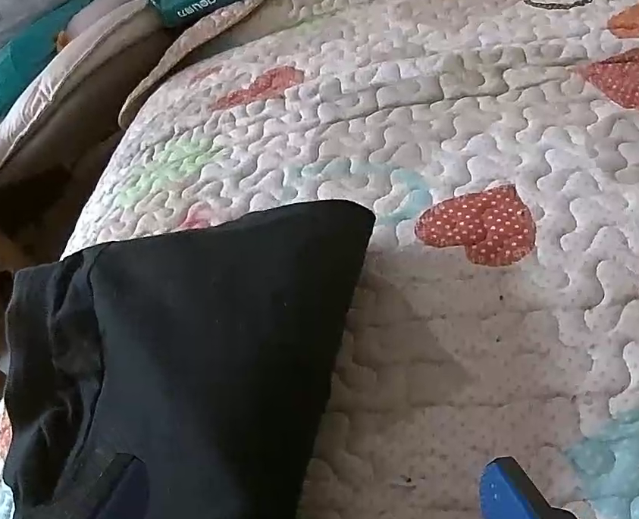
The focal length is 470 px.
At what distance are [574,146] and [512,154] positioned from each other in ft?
0.131

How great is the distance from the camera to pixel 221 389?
0.517ft

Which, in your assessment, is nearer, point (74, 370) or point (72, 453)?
point (72, 453)

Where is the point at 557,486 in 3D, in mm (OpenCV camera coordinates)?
(87, 79, 138)

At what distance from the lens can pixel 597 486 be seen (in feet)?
0.431

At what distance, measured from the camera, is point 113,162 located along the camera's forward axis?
1.522 feet

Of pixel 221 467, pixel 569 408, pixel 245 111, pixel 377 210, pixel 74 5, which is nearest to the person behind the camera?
pixel 221 467

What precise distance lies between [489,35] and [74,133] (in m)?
0.583

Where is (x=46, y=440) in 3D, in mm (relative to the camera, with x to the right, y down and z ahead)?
(-133, 83, 185)

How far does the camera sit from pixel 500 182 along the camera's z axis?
9.87 inches

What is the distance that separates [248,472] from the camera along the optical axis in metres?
0.136

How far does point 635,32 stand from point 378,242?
29.0 centimetres

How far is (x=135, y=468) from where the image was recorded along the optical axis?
9.9 cm

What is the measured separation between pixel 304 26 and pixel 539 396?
1.570ft

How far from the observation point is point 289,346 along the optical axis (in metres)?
0.169

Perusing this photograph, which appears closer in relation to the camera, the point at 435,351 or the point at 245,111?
the point at 435,351

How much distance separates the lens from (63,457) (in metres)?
0.180

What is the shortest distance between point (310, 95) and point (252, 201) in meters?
0.109

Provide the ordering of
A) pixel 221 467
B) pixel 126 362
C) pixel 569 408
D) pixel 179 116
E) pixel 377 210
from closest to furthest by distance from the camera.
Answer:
pixel 221 467
pixel 569 408
pixel 126 362
pixel 377 210
pixel 179 116

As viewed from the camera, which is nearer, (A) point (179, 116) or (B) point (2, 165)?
(A) point (179, 116)

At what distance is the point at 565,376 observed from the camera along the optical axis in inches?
6.60

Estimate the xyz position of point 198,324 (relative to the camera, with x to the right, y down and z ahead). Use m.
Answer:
(-0.048, 0.025, 0.179)

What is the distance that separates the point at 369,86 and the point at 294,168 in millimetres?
90
